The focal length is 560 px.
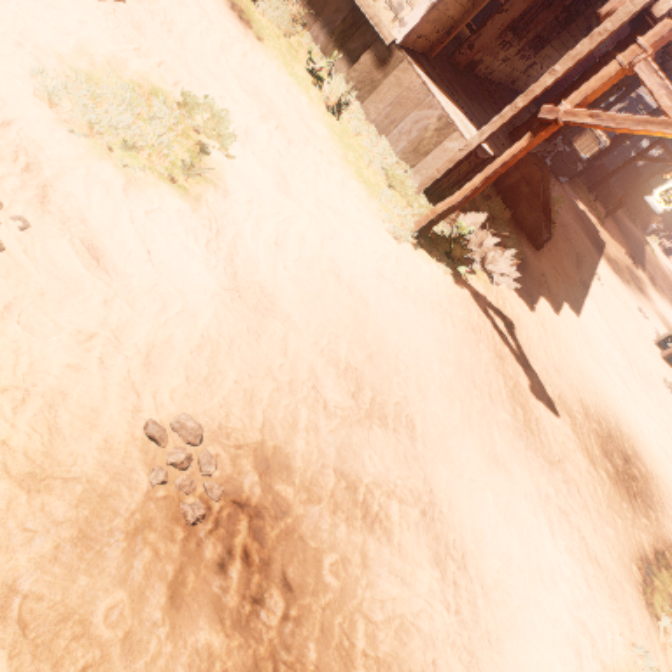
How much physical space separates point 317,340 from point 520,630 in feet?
9.27

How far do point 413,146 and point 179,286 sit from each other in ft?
17.3

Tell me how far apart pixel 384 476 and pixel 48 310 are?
262 cm

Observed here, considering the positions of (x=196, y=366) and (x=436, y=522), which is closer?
(x=196, y=366)

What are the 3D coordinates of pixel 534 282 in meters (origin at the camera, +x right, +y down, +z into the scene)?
(3.59, -0.97, 10.08)

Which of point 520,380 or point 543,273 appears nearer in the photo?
point 520,380

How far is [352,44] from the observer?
808 centimetres

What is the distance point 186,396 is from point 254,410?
51 cm

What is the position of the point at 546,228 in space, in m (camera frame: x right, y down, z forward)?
(4.63, -2.38, 12.22)

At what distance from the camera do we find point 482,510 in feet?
16.5

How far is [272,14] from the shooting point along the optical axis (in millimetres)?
7616

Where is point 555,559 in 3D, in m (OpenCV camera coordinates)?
(2.13, 2.15, 5.48)

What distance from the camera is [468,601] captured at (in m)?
4.25

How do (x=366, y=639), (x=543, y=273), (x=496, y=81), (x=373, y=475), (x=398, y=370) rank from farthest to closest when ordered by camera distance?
(x=496, y=81)
(x=543, y=273)
(x=398, y=370)
(x=373, y=475)
(x=366, y=639)

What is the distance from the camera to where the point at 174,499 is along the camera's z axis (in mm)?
2995

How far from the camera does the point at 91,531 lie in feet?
8.64

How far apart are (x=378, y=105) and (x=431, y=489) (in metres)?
5.73

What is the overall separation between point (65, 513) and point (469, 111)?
8.23m

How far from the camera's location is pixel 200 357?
3629mm

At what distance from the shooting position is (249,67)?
6.36 meters

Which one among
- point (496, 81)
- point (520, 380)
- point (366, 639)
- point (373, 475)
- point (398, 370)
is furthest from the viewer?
point (496, 81)

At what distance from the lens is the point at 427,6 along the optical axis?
288 inches

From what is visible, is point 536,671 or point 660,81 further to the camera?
point 660,81
